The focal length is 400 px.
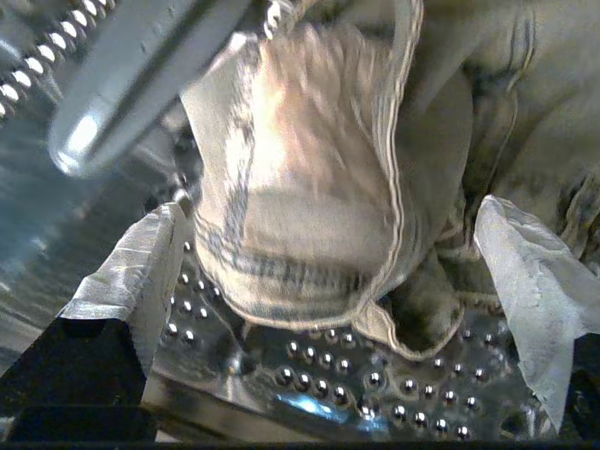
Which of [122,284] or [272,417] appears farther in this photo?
[272,417]

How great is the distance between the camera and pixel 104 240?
9.63 inches

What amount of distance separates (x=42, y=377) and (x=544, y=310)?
0.09 meters

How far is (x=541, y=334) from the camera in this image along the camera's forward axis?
82mm

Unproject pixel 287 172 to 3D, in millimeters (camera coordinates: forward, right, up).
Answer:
(154, -5, 20)

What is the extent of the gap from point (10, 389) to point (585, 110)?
271mm

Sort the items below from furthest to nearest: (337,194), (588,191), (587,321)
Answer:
(588,191), (337,194), (587,321)

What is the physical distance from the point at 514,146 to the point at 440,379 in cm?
13.7

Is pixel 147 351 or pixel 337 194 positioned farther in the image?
pixel 337 194

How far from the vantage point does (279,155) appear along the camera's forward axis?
0.504ft

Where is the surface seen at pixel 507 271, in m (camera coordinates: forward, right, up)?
(0.096, 0.050, -0.011)

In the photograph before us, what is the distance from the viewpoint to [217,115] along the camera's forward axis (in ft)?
0.56

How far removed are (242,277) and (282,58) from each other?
0.09m

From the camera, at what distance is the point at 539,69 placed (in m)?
0.22

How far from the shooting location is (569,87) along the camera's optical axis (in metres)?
0.22

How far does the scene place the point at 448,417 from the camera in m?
0.21

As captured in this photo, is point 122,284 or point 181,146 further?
point 181,146

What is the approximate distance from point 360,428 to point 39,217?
0.714ft

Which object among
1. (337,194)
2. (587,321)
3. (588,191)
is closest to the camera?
(587,321)

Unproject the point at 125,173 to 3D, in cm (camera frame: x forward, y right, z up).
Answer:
(25.8, -11.3, 3.3)

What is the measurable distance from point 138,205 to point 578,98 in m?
0.27

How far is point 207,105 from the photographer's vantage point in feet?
0.56

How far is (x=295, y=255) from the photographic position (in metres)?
0.16
